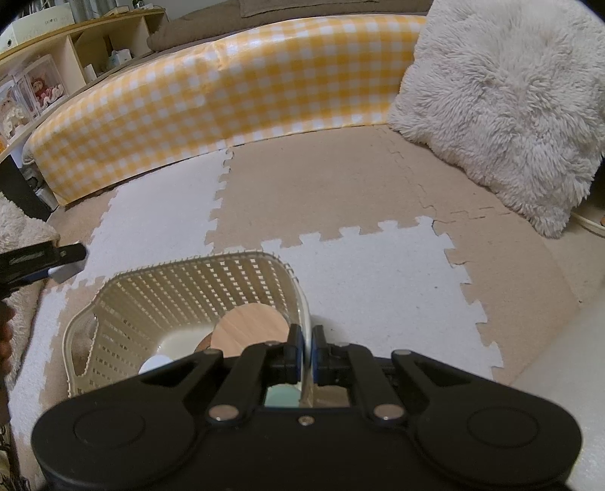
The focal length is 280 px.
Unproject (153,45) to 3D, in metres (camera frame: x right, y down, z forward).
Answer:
(-0.853, -1.197, 1.021)

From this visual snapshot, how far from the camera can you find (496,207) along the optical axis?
0.32 meters

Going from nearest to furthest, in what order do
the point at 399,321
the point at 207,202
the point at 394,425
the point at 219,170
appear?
the point at 394,425 → the point at 399,321 → the point at 207,202 → the point at 219,170

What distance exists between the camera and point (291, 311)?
21.9cm

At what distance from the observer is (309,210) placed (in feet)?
1.20

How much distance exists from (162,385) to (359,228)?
295 millimetres

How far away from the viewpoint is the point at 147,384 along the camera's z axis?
0.06m

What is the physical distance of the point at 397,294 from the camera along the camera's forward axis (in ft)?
0.89

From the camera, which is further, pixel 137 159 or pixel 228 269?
pixel 137 159

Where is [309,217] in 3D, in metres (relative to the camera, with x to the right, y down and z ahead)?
(0.001, -0.057, 0.359)

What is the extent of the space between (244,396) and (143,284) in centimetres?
21.2

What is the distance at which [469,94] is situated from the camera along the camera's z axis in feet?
0.93

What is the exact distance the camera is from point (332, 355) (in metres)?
0.10

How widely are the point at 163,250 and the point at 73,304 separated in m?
0.20

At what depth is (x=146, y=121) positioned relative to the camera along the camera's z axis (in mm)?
429

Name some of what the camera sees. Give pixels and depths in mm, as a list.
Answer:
- round wooden disc (250,327): 218 mm
- cream lattice basket (182,291): 223 mm

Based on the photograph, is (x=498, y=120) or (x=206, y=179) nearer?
(x=498, y=120)

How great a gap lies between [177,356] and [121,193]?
0.45 meters
